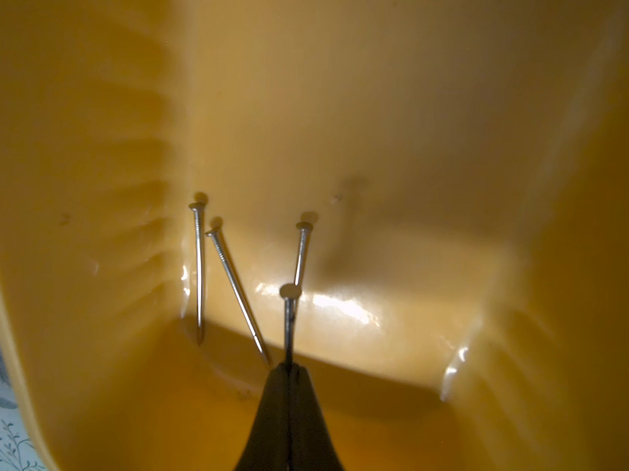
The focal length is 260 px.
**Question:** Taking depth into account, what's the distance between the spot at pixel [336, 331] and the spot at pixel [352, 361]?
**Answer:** 0.016 meters

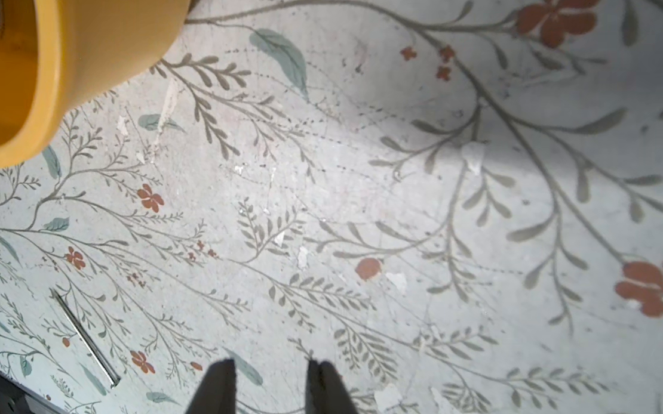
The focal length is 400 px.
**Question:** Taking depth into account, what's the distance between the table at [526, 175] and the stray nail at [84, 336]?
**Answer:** 0.275 meters

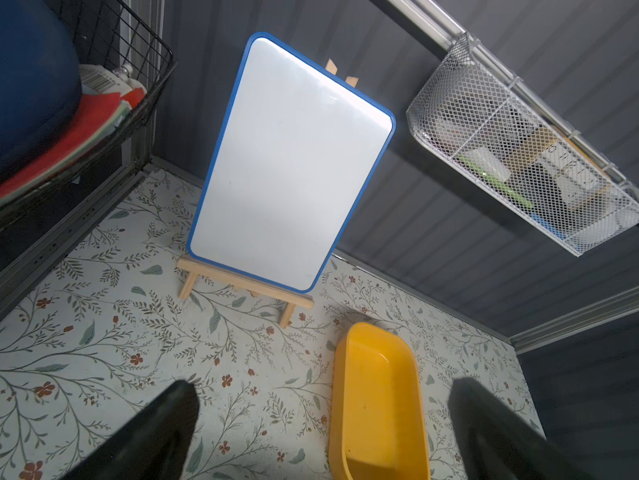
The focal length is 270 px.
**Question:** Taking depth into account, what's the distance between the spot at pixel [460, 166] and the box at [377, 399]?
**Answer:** 0.420 meters

